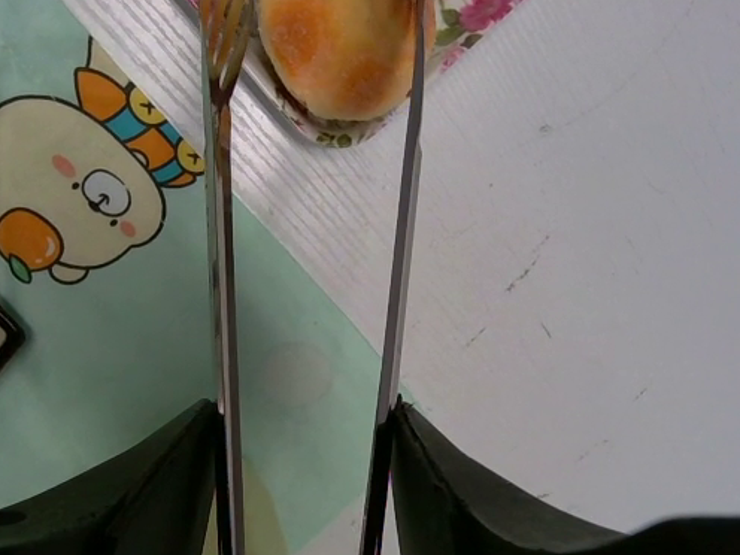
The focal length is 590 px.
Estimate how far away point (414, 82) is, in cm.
21.8
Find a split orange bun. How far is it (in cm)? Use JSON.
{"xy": [336, 36], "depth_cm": 19.9}
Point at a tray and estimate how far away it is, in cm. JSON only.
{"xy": [469, 6], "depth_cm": 23.9}
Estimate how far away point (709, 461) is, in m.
0.349
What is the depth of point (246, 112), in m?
0.235
